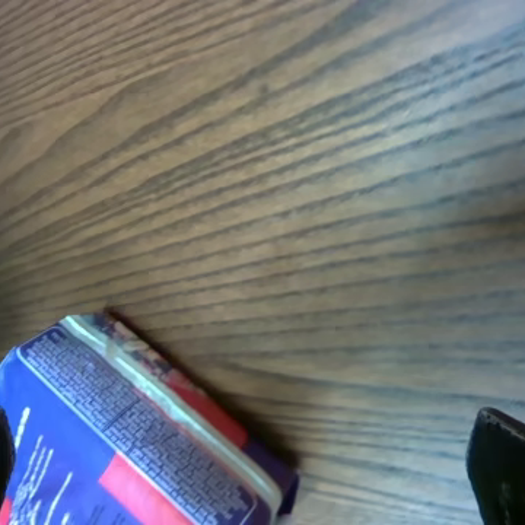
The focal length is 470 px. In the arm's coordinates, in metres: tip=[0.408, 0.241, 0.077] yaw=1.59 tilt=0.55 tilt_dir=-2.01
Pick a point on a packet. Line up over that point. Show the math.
Packet: at (136, 454)
Going straight down, the gripper lands at: (353, 318)
Offset right in the picture ≈ -0.060 m
Offset up in the picture ≈ -0.045 m
Picture right, in the arm's axes = (cos(yaw), sin(yaw)) = (cos(1.59), sin(1.59)) = (-0.019, 1.000)
Picture up, in the arm's axes = (-sin(yaw), cos(yaw)) = (-1.000, -0.019)
Move = offset right × picture right + offset up × picture up = -0.060 × (-0.019, 1.000) + (-0.045) × (-1.000, -0.019) = (0.046, -0.059) m
Target = tip + move = (0.408, 0.241) + (0.046, -0.059) = (0.454, 0.182) m
Distance to move = √(0.046² + (-0.059)²) = 0.075 m
Already lined up (within 0.02 m)? 0.075 ≥ 0.02, so no
